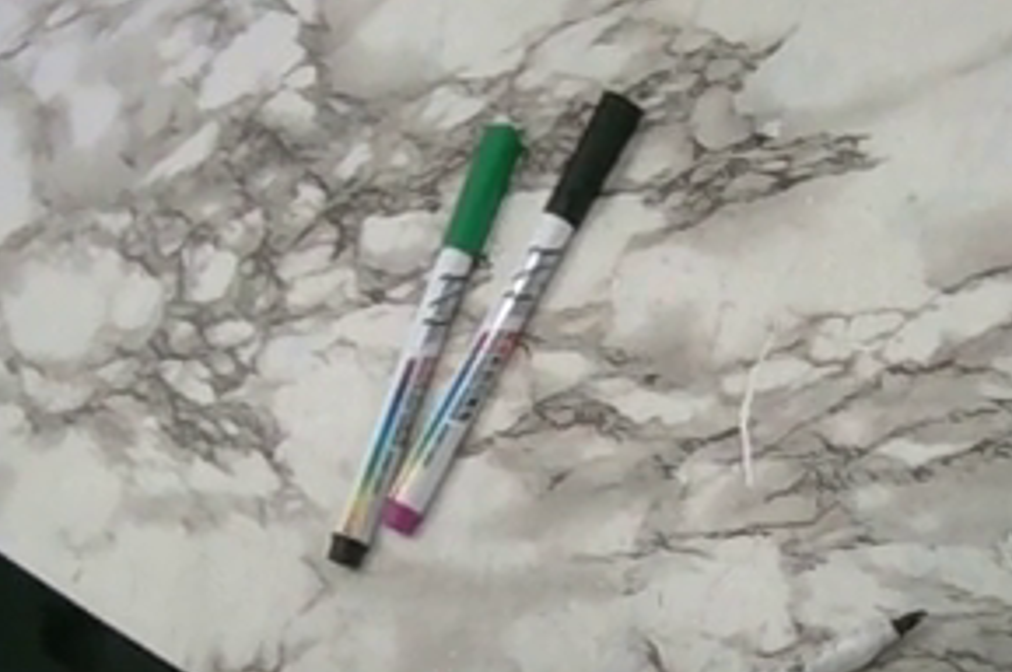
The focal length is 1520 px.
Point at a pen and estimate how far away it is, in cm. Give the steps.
Position in the image: (614, 117)
Endpoints: (391, 527), (625, 100)
Size in the image = sqrt((625 - 391)^2 + (527 - 100)^2) = 487 px
Physical size: about 13.7 cm
Distance = focal length * physical size / size in the image = 1520 * 13.7 / 487 = 42.8 cm
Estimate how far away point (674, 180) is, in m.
0.419
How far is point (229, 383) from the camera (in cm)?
51.4
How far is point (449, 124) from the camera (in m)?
0.490
